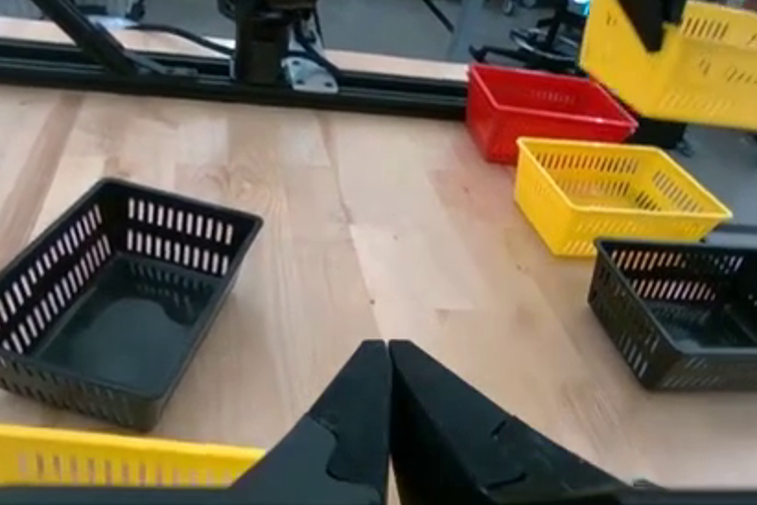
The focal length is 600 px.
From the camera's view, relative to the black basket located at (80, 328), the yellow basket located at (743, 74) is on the right.
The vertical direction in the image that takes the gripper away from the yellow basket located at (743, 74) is down.
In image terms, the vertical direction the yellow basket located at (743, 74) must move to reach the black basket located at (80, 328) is down.
